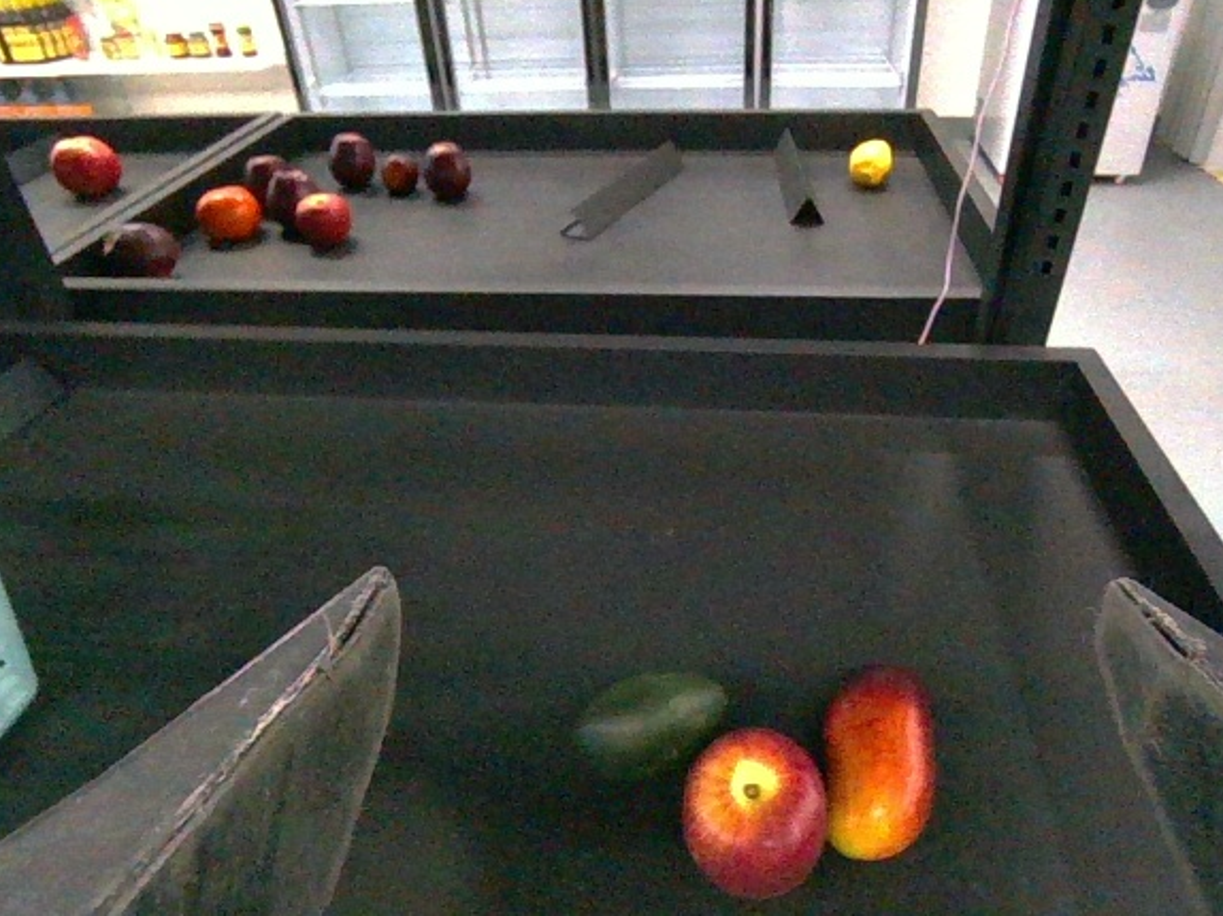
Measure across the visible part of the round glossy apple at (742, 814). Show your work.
Physical size ~ 7.6 cm
Edge pixels: (682, 814), (825, 814)
Size in pixels = 825 - 682 = 143 px
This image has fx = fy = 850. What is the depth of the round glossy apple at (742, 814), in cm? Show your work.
Depth = focal length * physical size / size in pixels = 850 * 7.6 / 143 = 45.2 cm
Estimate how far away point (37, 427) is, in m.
0.86
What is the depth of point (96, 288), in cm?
95.7
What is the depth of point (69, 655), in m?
0.60
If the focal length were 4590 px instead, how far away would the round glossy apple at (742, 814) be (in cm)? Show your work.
Depth = focal length * physical size / size in pixels = 4590 * 7.6 / 143 = 243.9 cm
